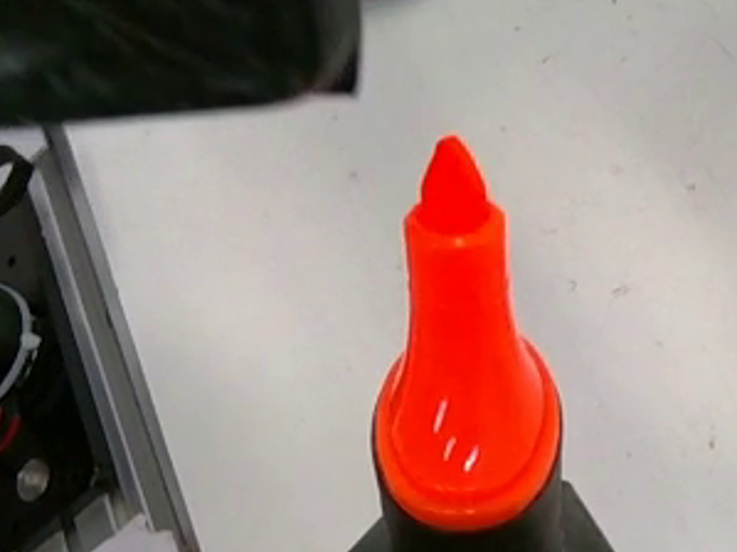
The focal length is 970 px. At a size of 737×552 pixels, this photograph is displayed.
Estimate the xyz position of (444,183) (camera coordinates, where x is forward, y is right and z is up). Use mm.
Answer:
(76, 6, 7)

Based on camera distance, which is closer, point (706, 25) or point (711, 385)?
point (711, 385)

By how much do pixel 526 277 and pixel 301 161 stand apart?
138 millimetres

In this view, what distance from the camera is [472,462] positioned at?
8.1cm

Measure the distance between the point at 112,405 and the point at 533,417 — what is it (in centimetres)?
40.4

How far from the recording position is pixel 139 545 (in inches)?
16.86

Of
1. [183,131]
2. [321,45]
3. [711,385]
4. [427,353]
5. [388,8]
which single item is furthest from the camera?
[183,131]

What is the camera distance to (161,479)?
0.437m

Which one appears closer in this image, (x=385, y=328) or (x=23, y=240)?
(x=385, y=328)

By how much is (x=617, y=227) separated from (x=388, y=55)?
0.497 feet

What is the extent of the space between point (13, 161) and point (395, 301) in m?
0.269

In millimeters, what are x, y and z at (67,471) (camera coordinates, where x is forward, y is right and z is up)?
(460, -135, -90)

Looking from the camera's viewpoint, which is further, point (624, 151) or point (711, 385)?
point (624, 151)

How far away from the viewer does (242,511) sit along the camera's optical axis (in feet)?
1.318

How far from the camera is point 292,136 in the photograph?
0.468 m

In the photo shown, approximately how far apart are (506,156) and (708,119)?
83 millimetres

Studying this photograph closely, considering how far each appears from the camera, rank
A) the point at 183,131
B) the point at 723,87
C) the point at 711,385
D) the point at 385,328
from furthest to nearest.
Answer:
1. the point at 183,131
2. the point at 385,328
3. the point at 723,87
4. the point at 711,385

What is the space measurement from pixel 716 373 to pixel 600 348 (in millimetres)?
44

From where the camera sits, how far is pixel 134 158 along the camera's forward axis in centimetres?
52.9

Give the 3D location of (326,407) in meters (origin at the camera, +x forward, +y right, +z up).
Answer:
(0.397, -0.016, -0.054)

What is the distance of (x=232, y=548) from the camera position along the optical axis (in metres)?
0.398

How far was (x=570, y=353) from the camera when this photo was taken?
34.2cm

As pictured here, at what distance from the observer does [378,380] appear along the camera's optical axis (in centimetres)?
38.8
